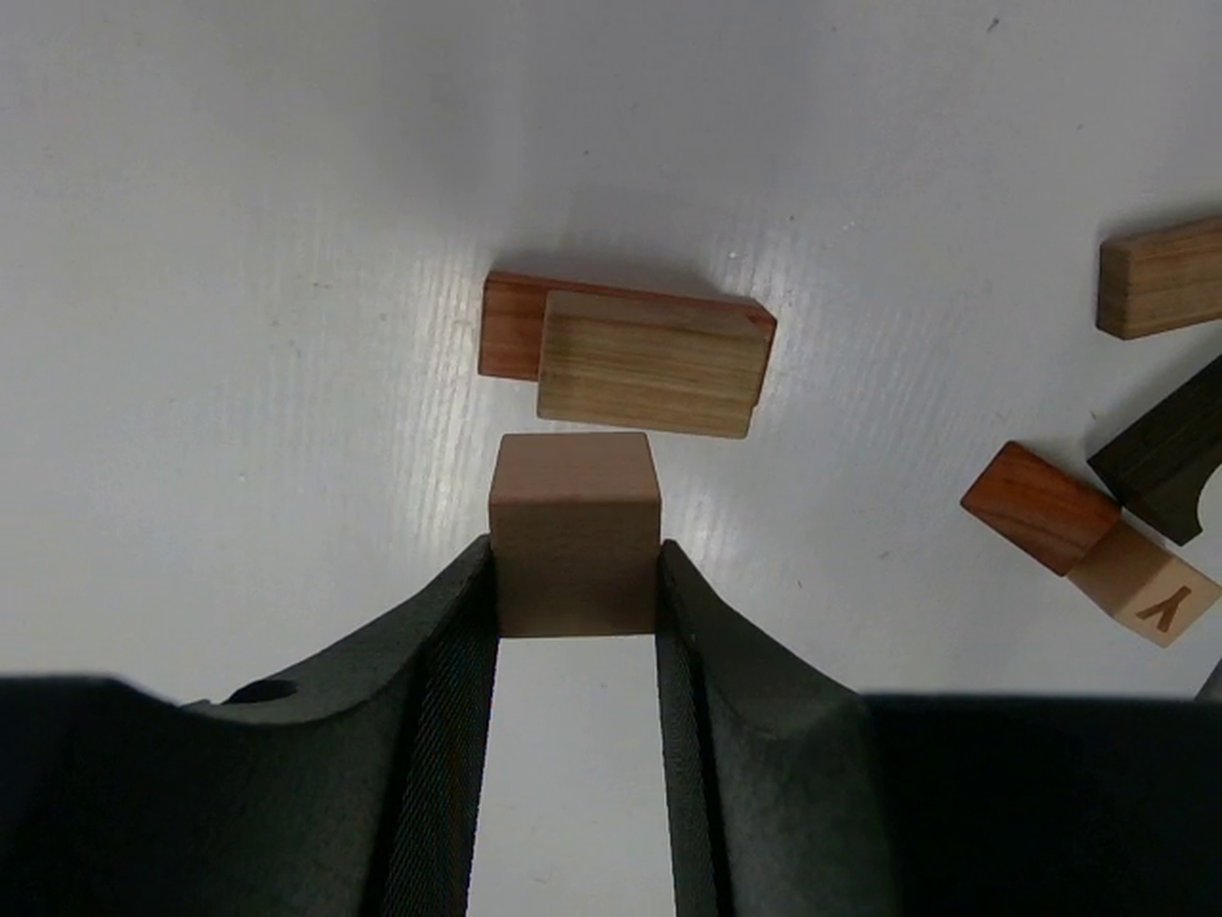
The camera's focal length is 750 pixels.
Which direction word would guide someone correctly about where the tan wood block at [1131, 577] is relative to the small tan cube at [575, 501], right or left?
A. right
B. left
Answer: A
Using a heat-style depth colormap where near is light and far is dark, would the small tan cube at [575, 501] or the tan wood block at [1131, 577] be the darker patch? Choose the small tan cube at [575, 501] or the tan wood block at [1131, 577].
A. the small tan cube
B. the tan wood block
Answer: B
With only the camera's flash as light, would the tan wood block at [1131, 577] receive more flash light than the small tan cube at [575, 501]?
A. yes
B. no
Answer: B
Is it untrue that the small tan cube at [575, 501] is not left of the tan wood block at [1131, 577]?
A. no
B. yes
Answer: B
